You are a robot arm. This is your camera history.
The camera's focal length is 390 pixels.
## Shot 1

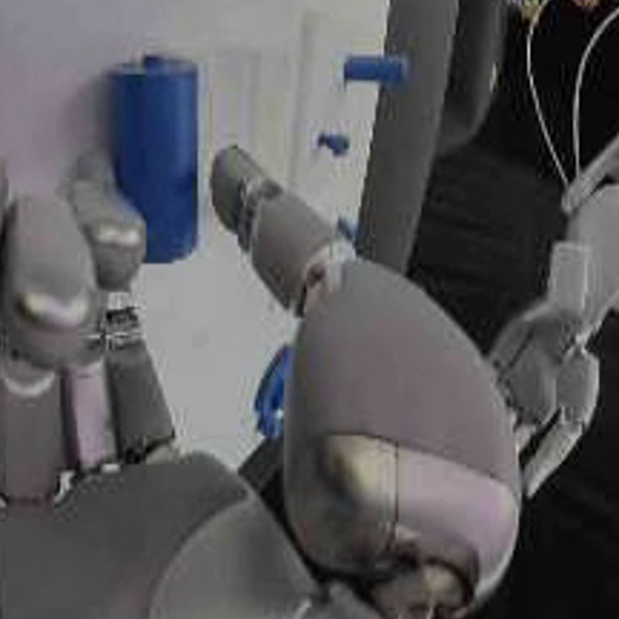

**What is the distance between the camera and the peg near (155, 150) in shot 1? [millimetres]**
116 mm

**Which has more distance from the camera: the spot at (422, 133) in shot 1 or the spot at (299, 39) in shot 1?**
the spot at (422, 133) in shot 1

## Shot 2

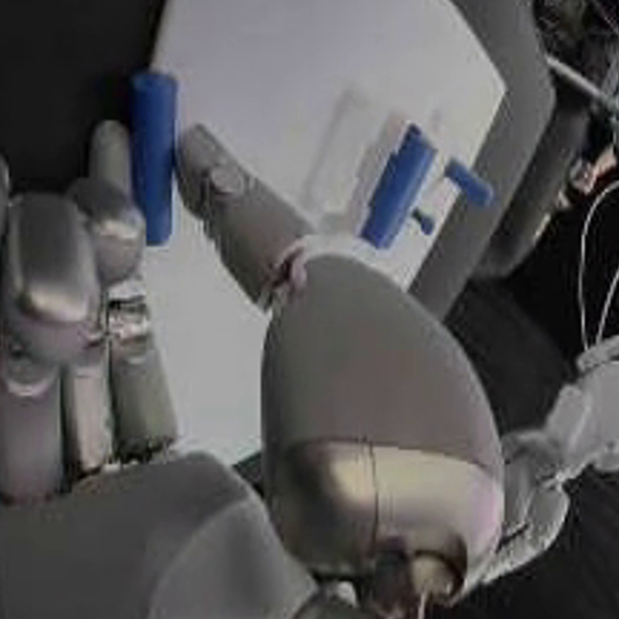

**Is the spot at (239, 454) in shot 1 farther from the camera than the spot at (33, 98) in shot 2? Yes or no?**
yes

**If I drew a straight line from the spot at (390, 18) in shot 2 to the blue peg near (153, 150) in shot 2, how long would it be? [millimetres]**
142 mm

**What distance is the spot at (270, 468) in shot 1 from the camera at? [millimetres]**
511 mm

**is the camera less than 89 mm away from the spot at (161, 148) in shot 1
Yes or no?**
no

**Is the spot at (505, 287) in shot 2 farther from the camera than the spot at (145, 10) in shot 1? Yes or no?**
yes

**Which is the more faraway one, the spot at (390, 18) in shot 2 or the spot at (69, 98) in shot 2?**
the spot at (390, 18) in shot 2

